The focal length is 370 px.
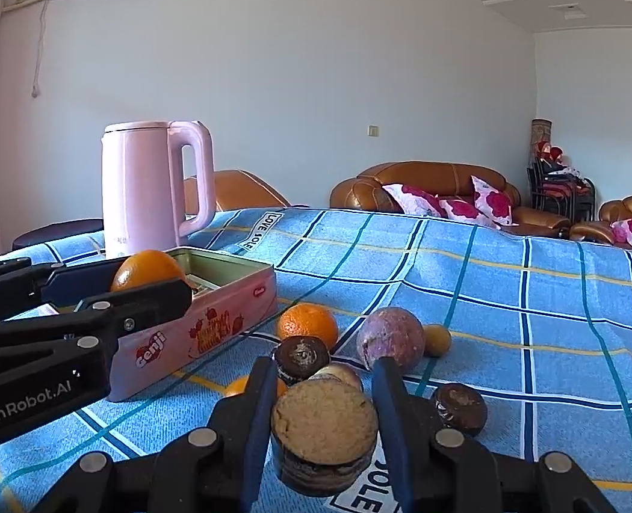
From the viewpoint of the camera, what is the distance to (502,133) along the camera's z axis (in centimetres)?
355.6

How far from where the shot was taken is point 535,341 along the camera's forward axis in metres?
0.28

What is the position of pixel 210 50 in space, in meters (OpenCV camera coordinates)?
(-0.718, -1.409, 2.174)

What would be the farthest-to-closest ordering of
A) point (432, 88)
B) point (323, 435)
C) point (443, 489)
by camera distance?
1. point (432, 88)
2. point (323, 435)
3. point (443, 489)

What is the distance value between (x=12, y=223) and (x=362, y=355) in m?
2.55

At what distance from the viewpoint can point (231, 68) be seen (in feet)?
7.45

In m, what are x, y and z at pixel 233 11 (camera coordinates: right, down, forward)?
(-0.589, -1.739, 2.156)

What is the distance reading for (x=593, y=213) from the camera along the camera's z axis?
3223mm

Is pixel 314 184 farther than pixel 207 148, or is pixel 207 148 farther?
pixel 314 184

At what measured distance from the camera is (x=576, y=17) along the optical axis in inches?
106.95

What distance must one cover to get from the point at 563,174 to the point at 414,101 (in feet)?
5.89

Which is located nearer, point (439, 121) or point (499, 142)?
point (439, 121)

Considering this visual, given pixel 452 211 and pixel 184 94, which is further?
pixel 452 211

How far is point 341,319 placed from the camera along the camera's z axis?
1.124 feet

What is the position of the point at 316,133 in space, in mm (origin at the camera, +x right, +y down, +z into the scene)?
(0, -920, 2666)

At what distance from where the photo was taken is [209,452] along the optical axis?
7.0cm

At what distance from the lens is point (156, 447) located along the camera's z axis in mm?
174

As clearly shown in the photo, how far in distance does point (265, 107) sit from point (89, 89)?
124.0 centimetres

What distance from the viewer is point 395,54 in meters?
2.80

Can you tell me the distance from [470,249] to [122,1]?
264.0cm

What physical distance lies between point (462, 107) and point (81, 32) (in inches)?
131.19

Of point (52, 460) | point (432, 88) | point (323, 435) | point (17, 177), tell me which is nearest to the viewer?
point (323, 435)

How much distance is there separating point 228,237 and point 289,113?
2.20m
